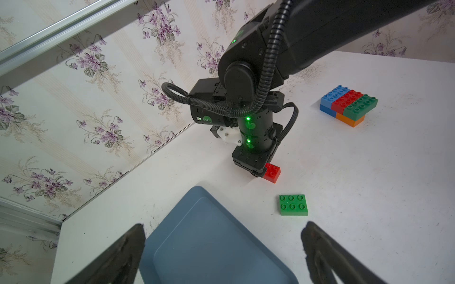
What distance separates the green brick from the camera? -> Roughly 30.6 centimeters.
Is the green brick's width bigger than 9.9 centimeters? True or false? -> False.
